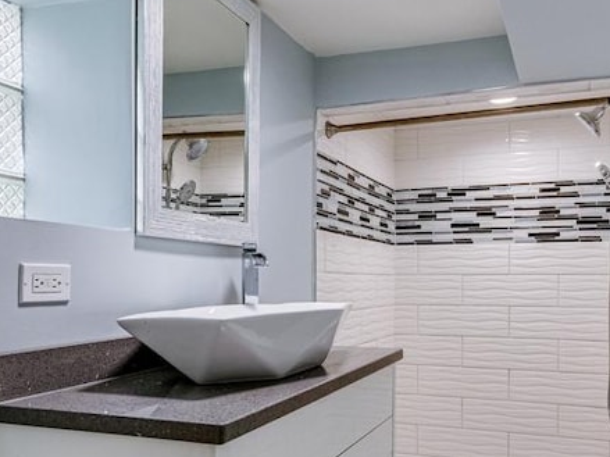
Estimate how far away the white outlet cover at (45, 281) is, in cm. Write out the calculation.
Edge pixels: (18, 284), (71, 284)
True size ≈ 10.9 cm
Size in pixels = 71 − 18 = 53 px
Focal length ≈ 640 px
Distance from the camera = focal length × true size / size in pixels = 640 × 10.9 / 53 = 131.6 cm
